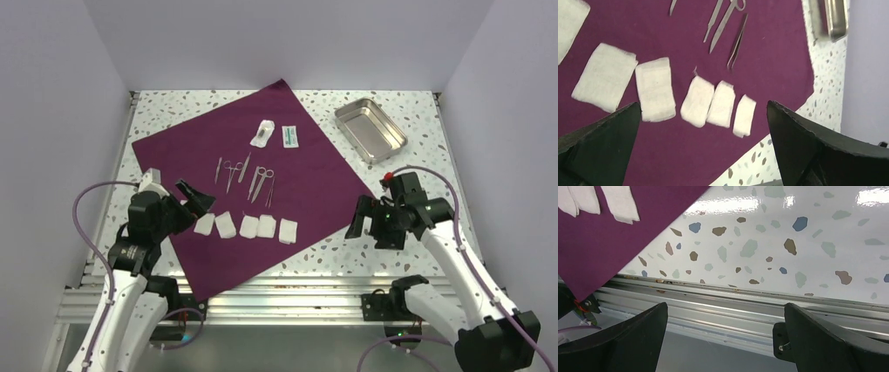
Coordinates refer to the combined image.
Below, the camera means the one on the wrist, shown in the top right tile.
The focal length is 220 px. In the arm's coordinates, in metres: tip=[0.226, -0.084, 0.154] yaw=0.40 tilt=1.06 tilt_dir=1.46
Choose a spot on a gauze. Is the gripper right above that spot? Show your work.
Gauze: at (702, 100)
Where the gripper would land: (627, 90)
Error right in the image ≈ 0.112 m
Error up in the image ≈ -0.019 m
Image right, in the arm's axes = (cos(yaw), sin(yaw)) = (cos(0.40), sin(0.40)) = (0.921, 0.389)
Image up, in the arm's axes = (-sin(yaw), cos(yaw)) = (-0.389, 0.921)
Move = error right × image right + error up × image up = 0.112 × (0.921, 0.389) + (-0.019) × (-0.389, 0.921) = (0.111, 0.026) m
Target = tip + move = (0.226, -0.084) + (0.111, 0.026) = (0.337, -0.058) m
Length of the move = √(0.111² + 0.026²) = 0.114 m
Lined up (within 0.02 m)? 0.114 ≥ 0.02, so no
